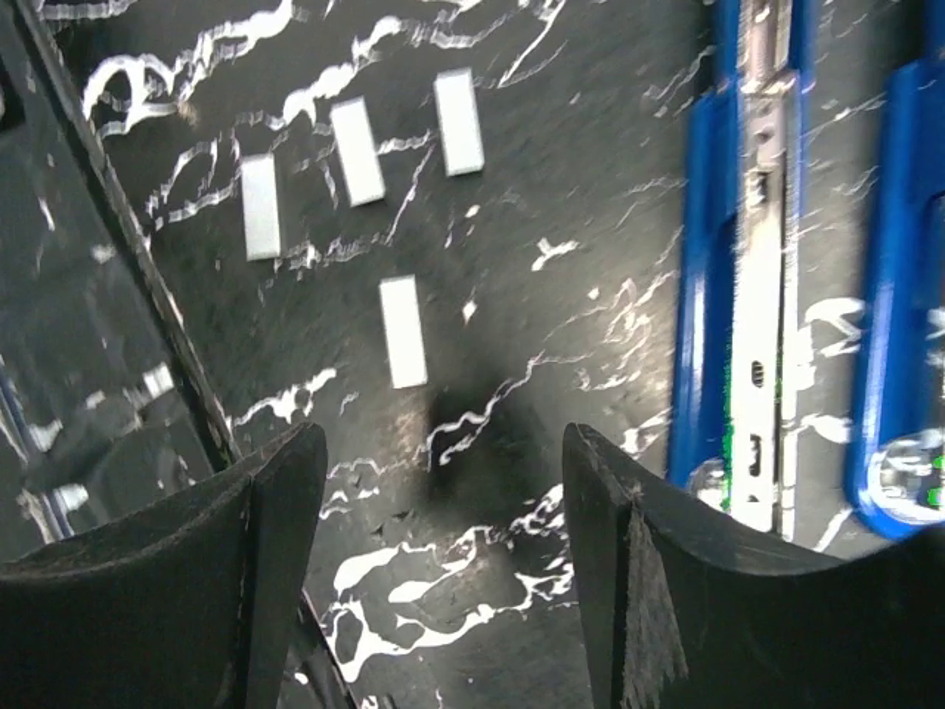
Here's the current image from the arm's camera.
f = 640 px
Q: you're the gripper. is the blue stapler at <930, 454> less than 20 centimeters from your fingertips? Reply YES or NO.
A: YES.
